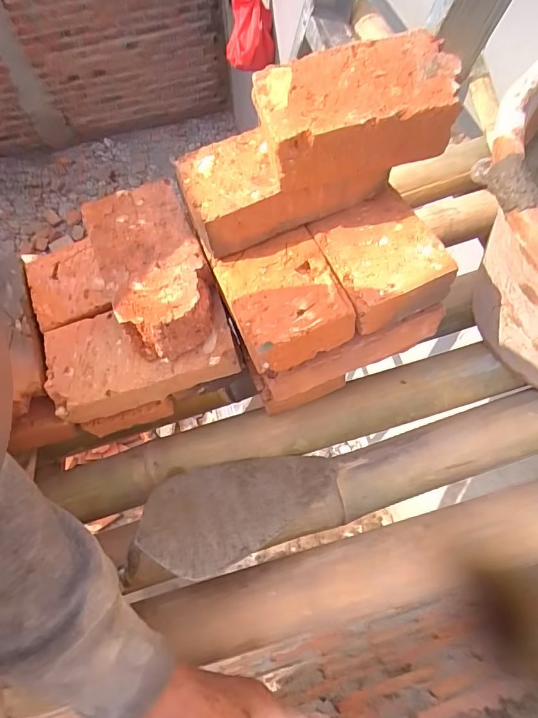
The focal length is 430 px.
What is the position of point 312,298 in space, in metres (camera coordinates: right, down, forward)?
(0.031, -0.044, 0.316)

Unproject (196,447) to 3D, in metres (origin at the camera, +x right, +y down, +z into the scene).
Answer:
(-0.068, 0.084, 0.411)

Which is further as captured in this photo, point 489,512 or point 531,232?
point 489,512

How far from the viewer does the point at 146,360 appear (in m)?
0.36

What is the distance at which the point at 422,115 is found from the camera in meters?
0.27

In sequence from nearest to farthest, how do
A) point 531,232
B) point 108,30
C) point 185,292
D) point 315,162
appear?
point 531,232 < point 315,162 < point 185,292 < point 108,30

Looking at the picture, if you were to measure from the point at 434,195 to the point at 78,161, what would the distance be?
2449 mm

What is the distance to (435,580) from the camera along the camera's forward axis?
0.36m

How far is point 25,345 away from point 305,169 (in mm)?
266

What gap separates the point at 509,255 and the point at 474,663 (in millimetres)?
458

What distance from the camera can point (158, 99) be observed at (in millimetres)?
2302

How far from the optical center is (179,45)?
204.9cm

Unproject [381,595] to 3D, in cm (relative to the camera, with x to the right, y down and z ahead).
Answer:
(9.2, 19.4, 35.7)

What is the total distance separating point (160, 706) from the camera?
281 millimetres

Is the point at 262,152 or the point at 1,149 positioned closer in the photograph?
the point at 262,152

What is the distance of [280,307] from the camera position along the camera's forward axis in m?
0.32

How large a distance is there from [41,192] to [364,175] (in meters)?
2.60

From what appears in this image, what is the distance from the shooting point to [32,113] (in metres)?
2.15

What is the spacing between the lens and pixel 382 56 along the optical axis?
0.971 ft

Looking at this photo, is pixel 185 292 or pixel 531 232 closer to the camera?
pixel 531 232

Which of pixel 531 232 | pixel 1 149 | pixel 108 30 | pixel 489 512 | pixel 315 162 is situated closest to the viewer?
pixel 531 232

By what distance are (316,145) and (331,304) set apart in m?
0.10

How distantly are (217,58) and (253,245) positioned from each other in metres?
2.39
